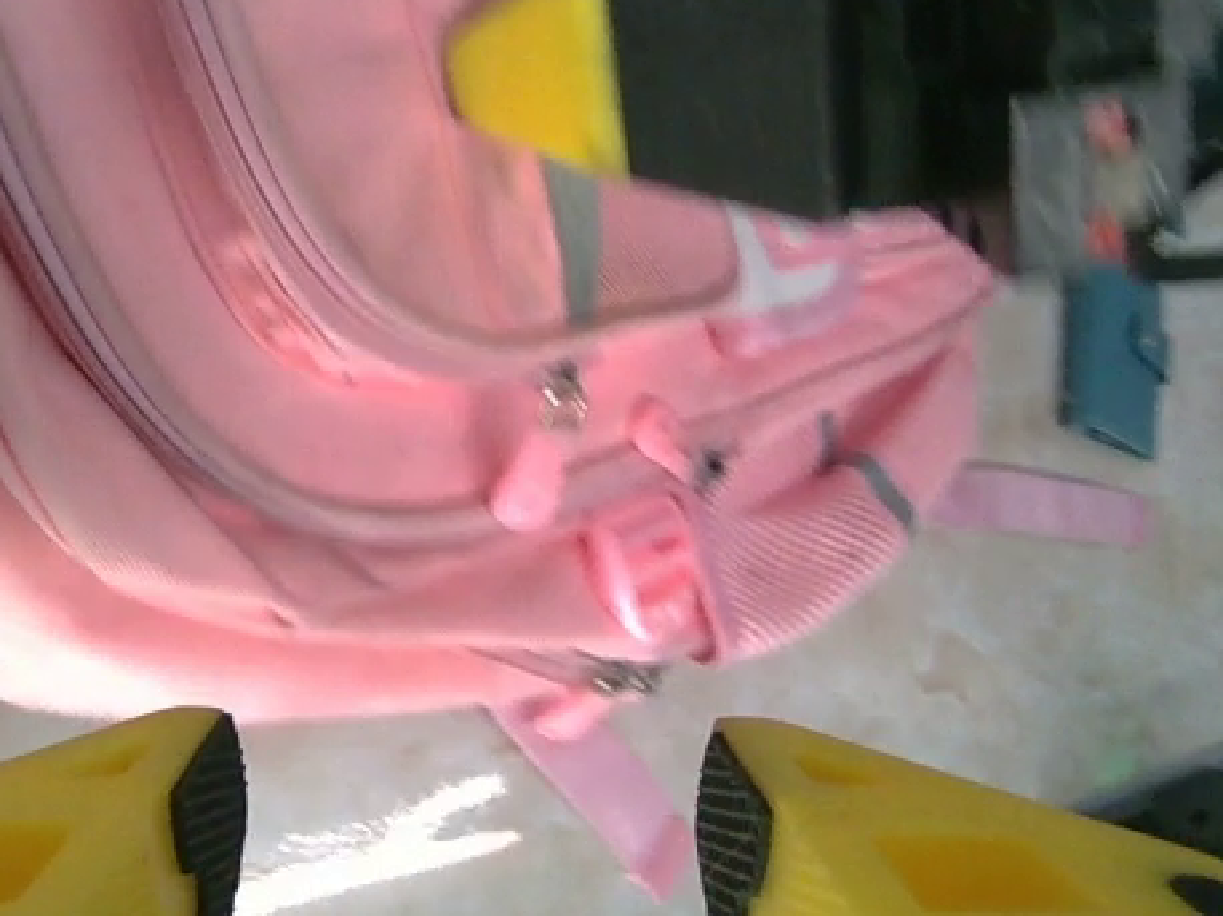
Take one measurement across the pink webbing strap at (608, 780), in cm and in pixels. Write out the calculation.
Physical size ≈ 2.7 cm
Edges: (578, 807), (636, 756)
Size in pixels = √((636 - 578)² + (807 - 756)²) = 77 px
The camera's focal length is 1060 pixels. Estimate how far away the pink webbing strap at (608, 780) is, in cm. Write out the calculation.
Distance = focal length · physical size / size in pixels = 1060 · 2.7 / 77 = 37.2 cm
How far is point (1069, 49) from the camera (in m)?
0.124
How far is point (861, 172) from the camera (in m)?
0.157
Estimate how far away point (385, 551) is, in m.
0.227
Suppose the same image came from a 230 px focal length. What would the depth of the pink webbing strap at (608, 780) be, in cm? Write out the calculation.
Distance = focal length · physical size / size in pixels = 230 · 2.7 / 77 = 8.1 cm
